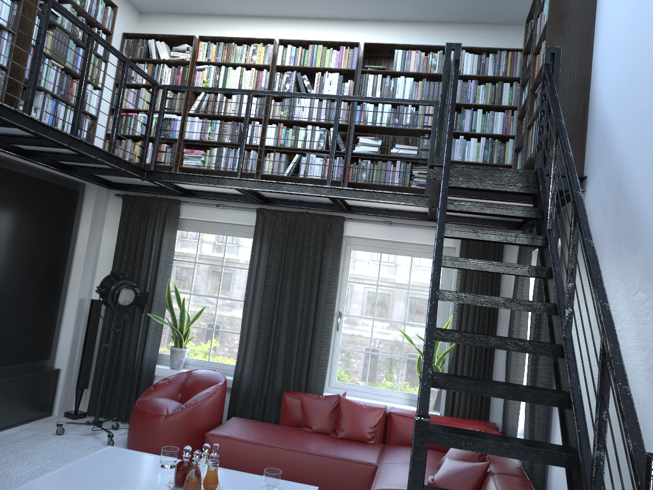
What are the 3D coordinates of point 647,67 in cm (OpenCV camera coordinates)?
(146, -70, 257)

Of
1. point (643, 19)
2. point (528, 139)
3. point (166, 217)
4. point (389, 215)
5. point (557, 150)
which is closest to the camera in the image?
point (643, 19)

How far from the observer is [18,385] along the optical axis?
17.3 feet

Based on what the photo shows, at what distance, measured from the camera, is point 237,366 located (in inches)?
225

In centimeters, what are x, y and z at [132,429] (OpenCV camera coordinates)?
(-171, 182, 499)

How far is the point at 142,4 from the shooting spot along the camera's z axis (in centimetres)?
636

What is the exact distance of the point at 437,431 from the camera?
2074 millimetres

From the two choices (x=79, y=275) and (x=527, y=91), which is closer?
(x=527, y=91)

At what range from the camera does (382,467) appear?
433cm

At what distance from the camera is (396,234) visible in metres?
5.70

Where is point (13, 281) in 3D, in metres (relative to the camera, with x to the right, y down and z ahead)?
(-2.87, 0.54, 5.17)

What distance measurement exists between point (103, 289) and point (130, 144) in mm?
1646

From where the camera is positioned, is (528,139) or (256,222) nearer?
(528,139)

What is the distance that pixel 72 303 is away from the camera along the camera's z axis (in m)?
5.96

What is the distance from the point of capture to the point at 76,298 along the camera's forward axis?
19.6ft

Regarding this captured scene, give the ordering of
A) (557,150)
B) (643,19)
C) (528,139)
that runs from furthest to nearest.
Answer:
(528,139) > (557,150) > (643,19)

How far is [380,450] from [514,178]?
266 cm

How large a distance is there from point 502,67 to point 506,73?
0.20 feet

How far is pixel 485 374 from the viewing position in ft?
17.3

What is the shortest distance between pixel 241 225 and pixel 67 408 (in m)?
2.65

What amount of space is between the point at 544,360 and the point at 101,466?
3111 millimetres

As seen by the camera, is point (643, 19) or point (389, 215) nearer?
point (643, 19)

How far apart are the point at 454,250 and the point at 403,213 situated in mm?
641
